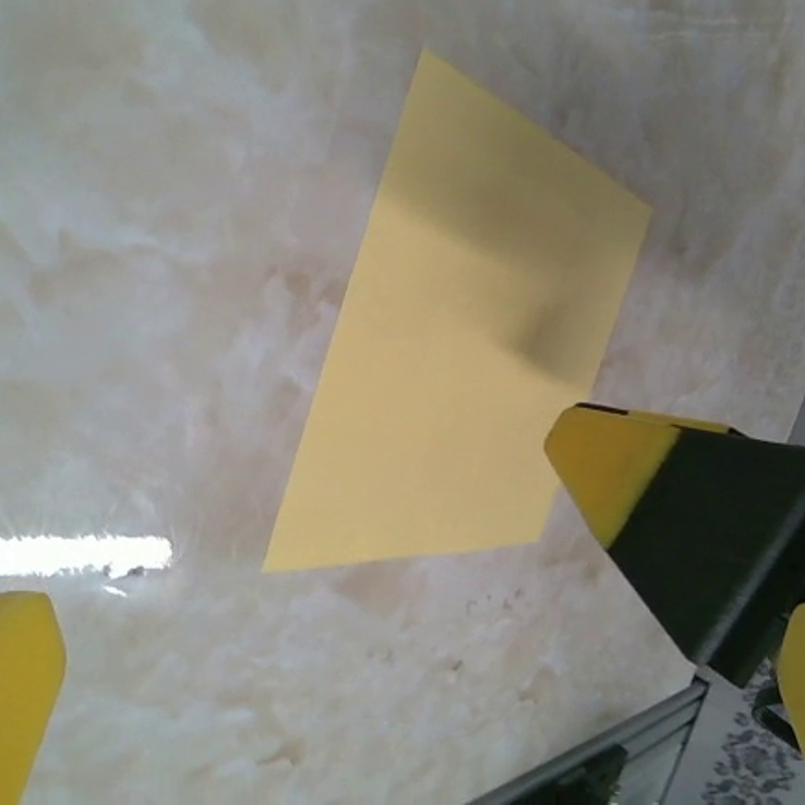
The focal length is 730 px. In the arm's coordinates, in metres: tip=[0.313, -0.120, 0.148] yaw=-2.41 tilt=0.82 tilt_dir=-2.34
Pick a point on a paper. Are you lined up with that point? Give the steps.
Paper: pixel (499, 242)
Going straight down, the gripper lands at: (24, 356)
Gap right in the image ≈ 0.184 m
Gap up in the image ≈ -0.001 m
Image right, in the arm's axes = (cos(yaw), sin(yaw)) = (cos(-2.41), sin(-2.41)) = (-0.744, -0.668)
Image up, in the arm's axes = (-sin(yaw), cos(yaw)) = (0.668, -0.744)
Move = gap right × image right + gap up × image up = 0.184 × (-0.744, -0.668) + (-0.001) × (0.668, -0.744) = (-0.138, -0.122) m
Goal = tip + move = (0.313, -0.120) + (-0.138, -0.122) = (0.175, -0.242) m
Length of the move = √((-0.138)² + (-0.122)²) = 0.184 m
Lined up (within 0.02 m)? 0.184 ≥ 0.02, so no
